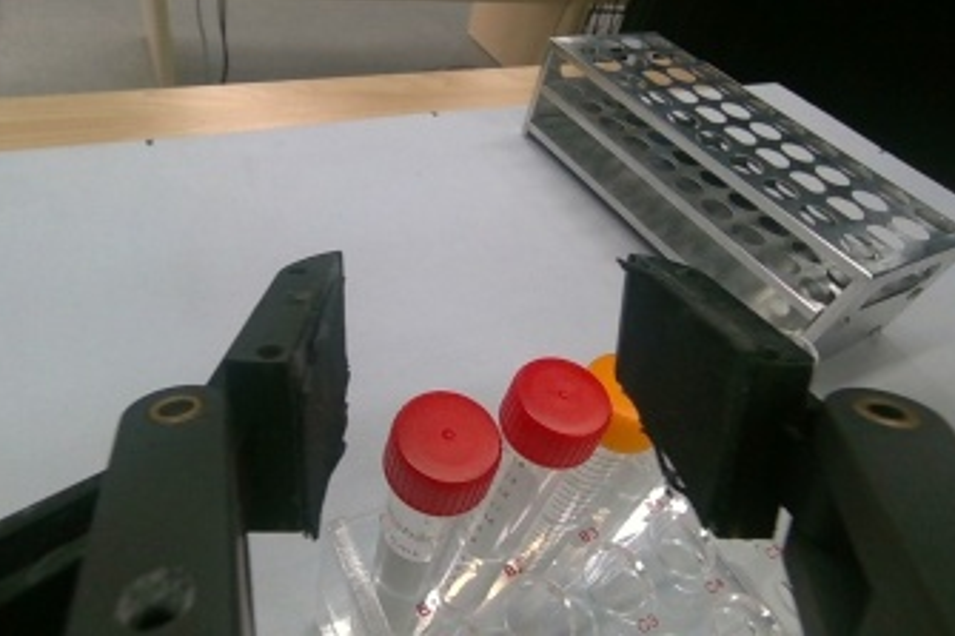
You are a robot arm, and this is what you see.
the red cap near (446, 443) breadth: 19 mm
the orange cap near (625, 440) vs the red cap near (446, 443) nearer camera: the red cap
